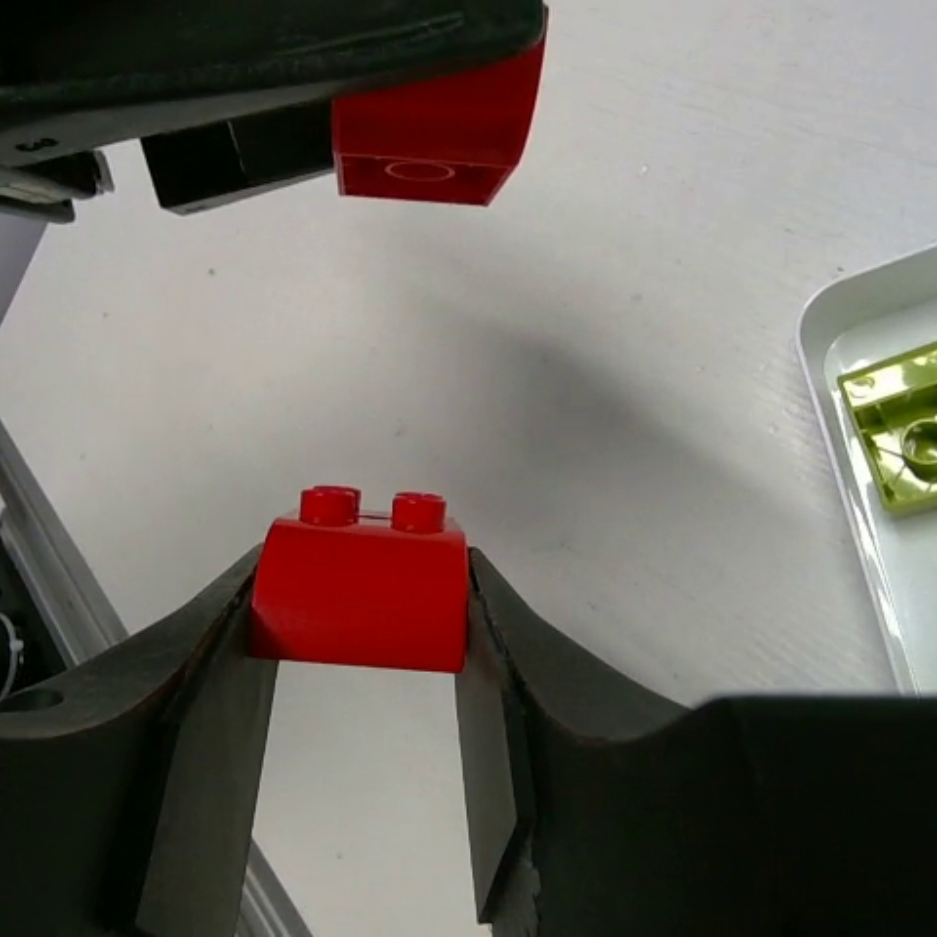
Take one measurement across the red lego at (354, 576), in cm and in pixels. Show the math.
Real size ≈ 3.3 cm
Opposite edges: (258, 569), (466, 585)
Apparent size = sqrt((466 - 258)^2 + (585 - 569)^2) = 209 px
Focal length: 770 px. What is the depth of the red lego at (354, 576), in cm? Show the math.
Distance from the camera = focal length * real size / apparent size = 770 * 3.3 / 209 = 12.2 cm
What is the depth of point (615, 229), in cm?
31.1
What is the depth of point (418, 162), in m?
0.134
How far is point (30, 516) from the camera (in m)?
0.572
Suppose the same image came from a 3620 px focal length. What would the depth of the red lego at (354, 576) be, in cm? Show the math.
Distance from the camera = focal length * real size / apparent size = 3620 * 3.3 / 209 = 57.2 cm
